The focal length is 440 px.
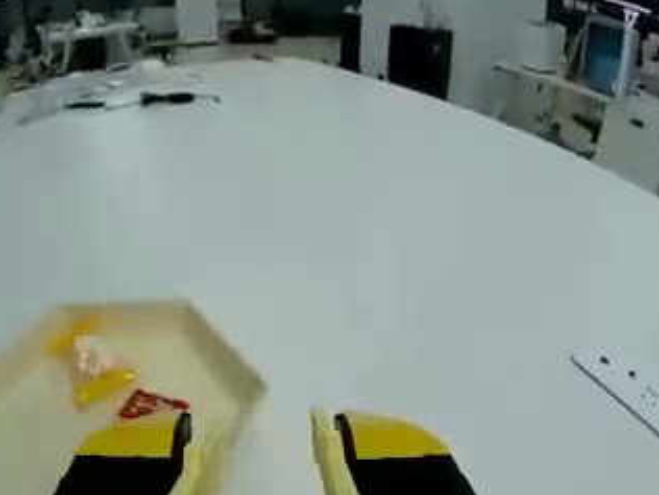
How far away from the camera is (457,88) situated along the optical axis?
2.645 meters

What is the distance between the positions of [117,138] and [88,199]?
28.1cm

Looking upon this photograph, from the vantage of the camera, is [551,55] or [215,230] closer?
[215,230]

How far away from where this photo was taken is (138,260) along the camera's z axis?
0.439 meters

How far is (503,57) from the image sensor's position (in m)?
2.629

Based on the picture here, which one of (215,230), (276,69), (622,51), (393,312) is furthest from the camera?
(622,51)

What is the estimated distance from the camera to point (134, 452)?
0.259ft

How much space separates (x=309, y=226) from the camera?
0.529 m

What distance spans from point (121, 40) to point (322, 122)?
468.3cm

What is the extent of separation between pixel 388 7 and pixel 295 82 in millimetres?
1980

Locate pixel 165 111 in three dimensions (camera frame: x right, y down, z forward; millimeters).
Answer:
(-377, -317, 946)

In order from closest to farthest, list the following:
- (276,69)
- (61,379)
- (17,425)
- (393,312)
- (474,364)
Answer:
(17,425) → (61,379) → (474,364) → (393,312) → (276,69)

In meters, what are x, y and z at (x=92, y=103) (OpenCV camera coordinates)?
(-0.597, -0.368, 0.969)

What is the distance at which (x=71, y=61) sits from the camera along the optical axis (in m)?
4.131

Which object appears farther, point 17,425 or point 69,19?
point 69,19

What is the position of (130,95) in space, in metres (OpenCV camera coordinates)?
(-0.526, -0.409, 1.047)

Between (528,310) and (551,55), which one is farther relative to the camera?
(551,55)

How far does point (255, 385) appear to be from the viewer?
0.284 metres

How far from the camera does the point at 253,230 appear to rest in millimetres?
509

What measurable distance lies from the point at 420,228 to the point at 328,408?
0.969 feet

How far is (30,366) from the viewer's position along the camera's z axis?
283 millimetres

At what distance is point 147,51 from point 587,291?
542.4 centimetres

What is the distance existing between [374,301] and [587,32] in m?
2.316
